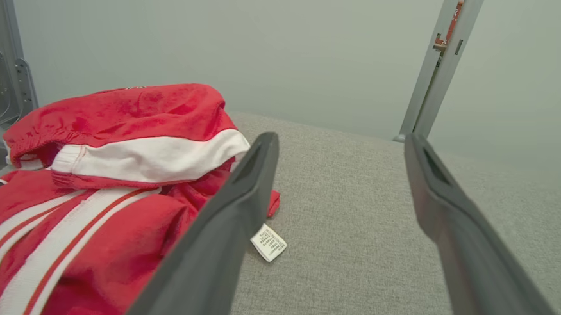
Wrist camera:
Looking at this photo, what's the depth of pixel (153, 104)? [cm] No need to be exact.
Pixel (153, 104) sits about 36 cm away.
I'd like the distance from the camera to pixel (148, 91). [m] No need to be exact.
Roughly 0.36 m.
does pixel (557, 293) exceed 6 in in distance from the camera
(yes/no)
Yes.
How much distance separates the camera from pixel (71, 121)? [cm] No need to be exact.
It's 35 cm away.
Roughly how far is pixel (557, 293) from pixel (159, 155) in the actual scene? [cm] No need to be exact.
~35 cm
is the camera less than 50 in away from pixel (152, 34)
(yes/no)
Yes.
